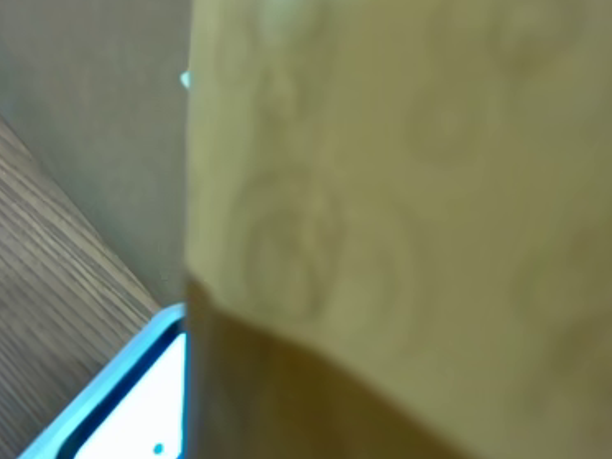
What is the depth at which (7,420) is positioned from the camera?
0.847 ft

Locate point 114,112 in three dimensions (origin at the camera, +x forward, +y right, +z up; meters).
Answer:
(0.338, -0.117, 0.072)

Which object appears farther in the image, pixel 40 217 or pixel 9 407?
pixel 40 217

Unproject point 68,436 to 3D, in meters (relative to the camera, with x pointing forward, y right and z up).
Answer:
(0.201, -0.084, -0.074)

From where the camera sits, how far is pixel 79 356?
0.30 metres

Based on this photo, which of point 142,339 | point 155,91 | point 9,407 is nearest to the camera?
point 142,339

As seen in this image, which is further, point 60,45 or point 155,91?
point 60,45

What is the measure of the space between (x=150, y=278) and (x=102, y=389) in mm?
145

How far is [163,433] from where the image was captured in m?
0.22

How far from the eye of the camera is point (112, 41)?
32.3cm

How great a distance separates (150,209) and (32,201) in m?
0.07

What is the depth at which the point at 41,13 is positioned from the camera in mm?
342

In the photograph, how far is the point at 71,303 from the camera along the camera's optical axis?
1.026 feet

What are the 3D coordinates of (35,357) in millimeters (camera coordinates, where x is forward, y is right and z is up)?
(283, -135, -64)

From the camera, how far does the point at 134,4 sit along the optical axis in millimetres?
308

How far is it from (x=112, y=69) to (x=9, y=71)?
92mm

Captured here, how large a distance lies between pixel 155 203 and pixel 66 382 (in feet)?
0.37

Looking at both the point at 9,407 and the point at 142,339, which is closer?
the point at 142,339

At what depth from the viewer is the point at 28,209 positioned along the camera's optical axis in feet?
1.09

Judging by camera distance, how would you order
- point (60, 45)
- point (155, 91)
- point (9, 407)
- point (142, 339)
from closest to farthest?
point (142, 339) → point (9, 407) → point (155, 91) → point (60, 45)

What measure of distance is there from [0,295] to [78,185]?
0.320 feet

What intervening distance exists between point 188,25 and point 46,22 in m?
0.11

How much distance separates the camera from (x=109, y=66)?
1.080 feet
